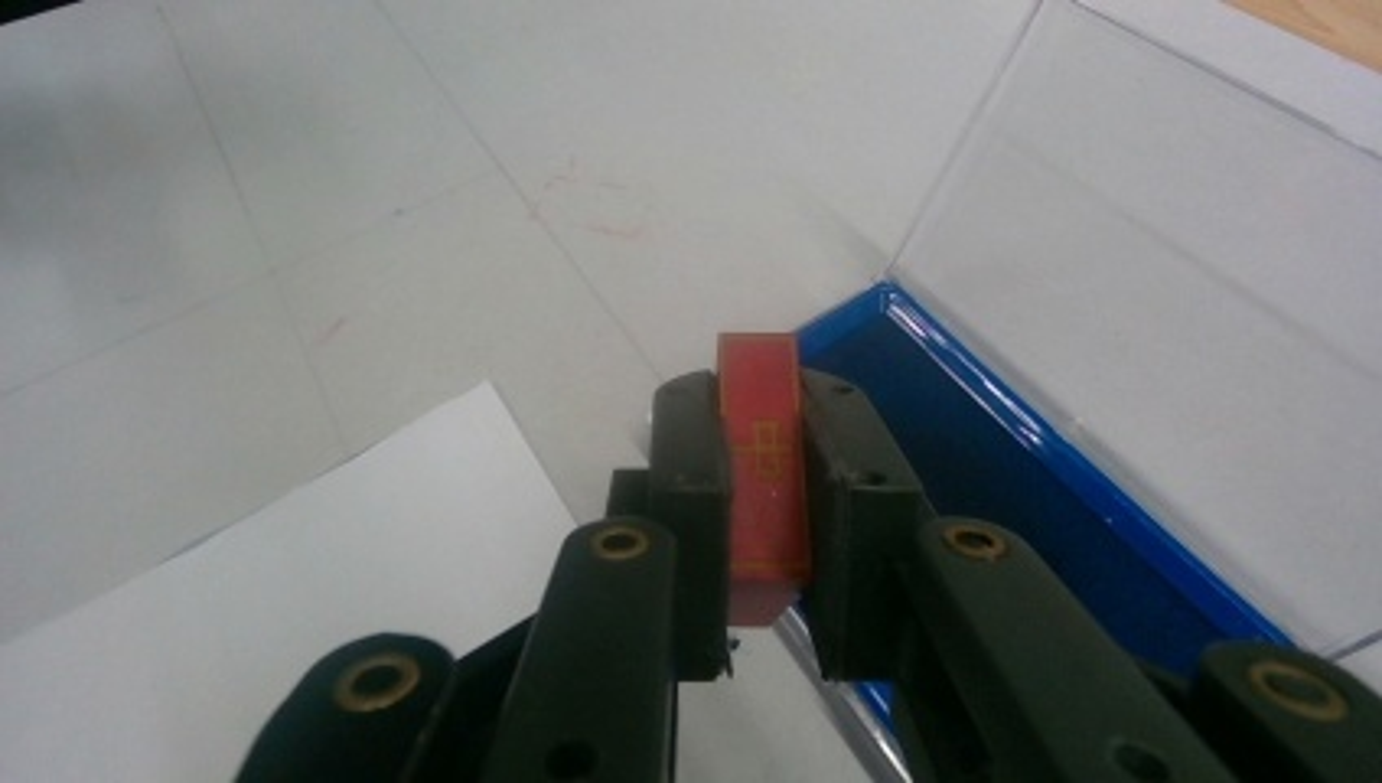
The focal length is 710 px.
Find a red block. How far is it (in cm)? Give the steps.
Position in the image: (761, 373)
Opposite edges: (756, 332), (772, 622)
Span in the image = sqrt((772 - 756)**2 + (622 - 332)**2) = 290 px
True span ~ 4.0 cm
Depth = focal length * true span / span in the image = 710 * 4.0 / 290 = 9.8 cm
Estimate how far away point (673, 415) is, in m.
0.093
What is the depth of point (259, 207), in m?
0.273
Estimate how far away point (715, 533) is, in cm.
7.7
